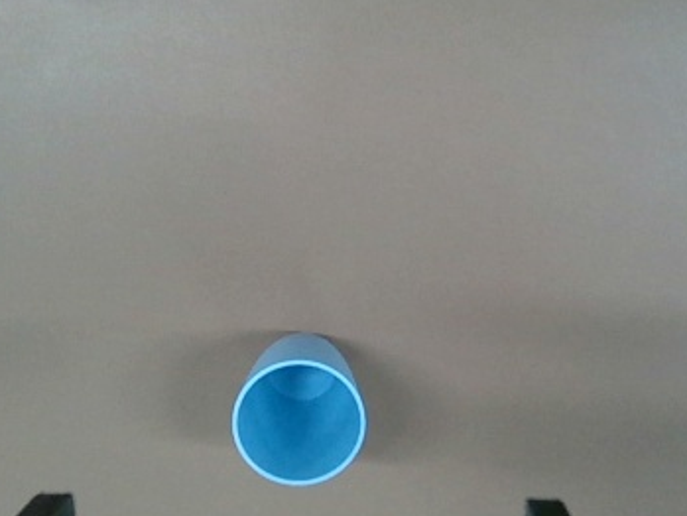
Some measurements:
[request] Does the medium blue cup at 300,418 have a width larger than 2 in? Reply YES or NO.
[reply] YES
